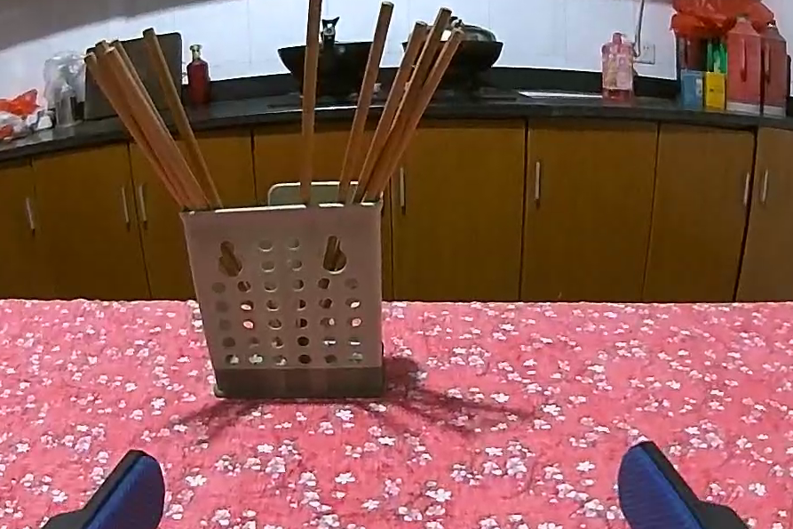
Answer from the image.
What's the range from the camera to the pale perforated holder?
A. 35.6 cm B. 78.2 cm
Answer: A
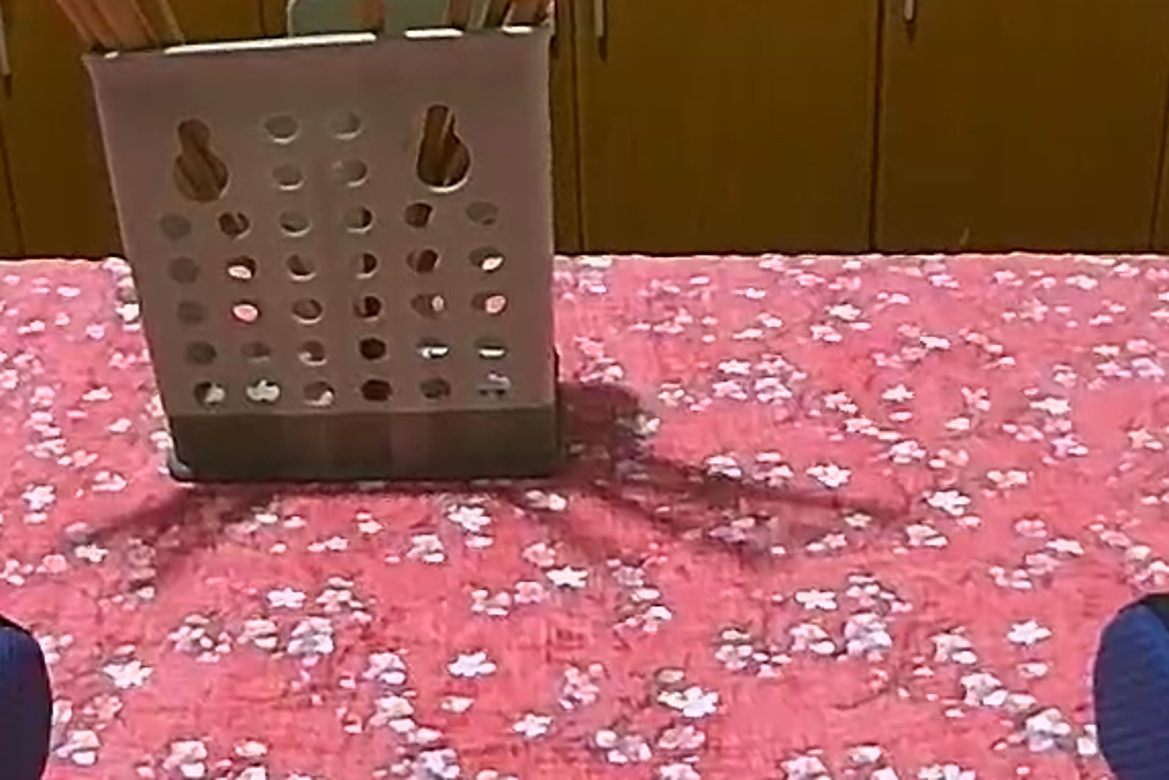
What's the range from the camera to the pale perforated holder?
A. 35.4 cm B. 70.1 cm
Answer: A
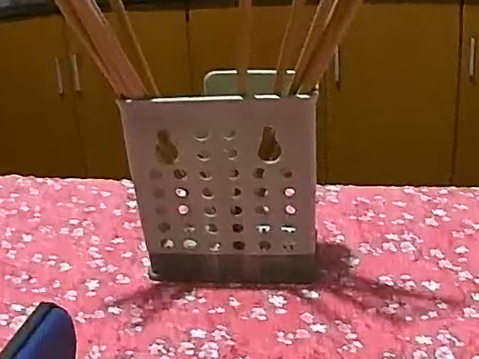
What's the range from the camera to the pale perforated holder?
A. 36.4 cm B. 93.6 cm C. 58.4 cm
Answer: A
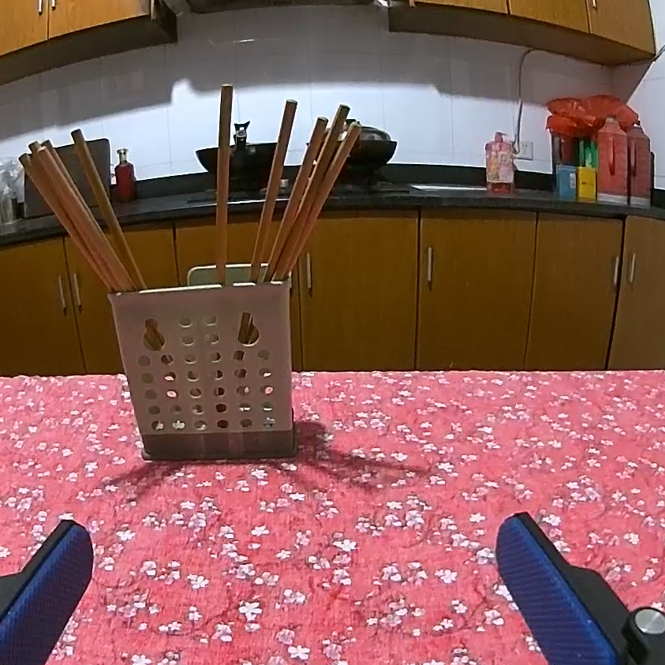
What's the range from the camera to the pale perforated holder?
A. 35.1 cm B. 24.5 cm
Answer: A
